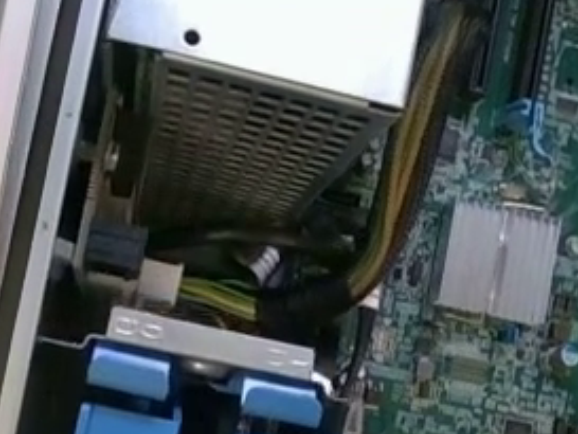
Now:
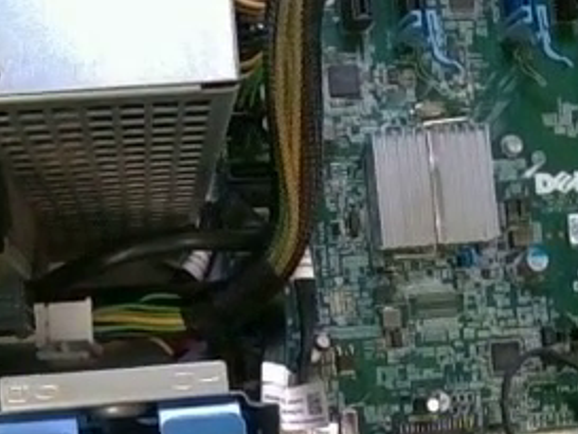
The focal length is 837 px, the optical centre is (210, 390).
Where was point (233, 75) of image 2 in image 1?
[399, 103]
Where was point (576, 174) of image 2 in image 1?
out of view
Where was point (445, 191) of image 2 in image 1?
[507, 269]
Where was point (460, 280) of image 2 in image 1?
[496, 353]
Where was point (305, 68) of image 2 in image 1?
[432, 121]
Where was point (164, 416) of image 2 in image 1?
[248, 383]
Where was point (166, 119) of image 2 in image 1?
[319, 124]
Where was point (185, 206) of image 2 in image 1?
[282, 210]
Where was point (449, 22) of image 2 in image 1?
[551, 119]
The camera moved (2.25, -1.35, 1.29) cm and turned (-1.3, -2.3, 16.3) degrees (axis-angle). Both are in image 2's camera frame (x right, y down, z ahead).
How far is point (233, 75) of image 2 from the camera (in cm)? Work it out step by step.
Match in image 1: (399, 103)
Lens distortion: small
Corrected for the turn = (399, 103) rotated by (1.3, 2.3, -16.3) degrees = (343, 32)
Parallax in x = 343 - 233 = 110 px
Pixels from centre = 343 - 210 = 133 px
Depth = (focal length * move right - pixels from centre * move ahead) / parallax = (837 * 2.25 - 133 * 1.29) / 110 = (1883.25 - 171.57) / 110 = 1711.68 / 110 = 15.6 cm
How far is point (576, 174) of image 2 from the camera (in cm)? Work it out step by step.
Match in image 1: out of view, so can't triangulate
Depth by eye ~ 30.9 cm
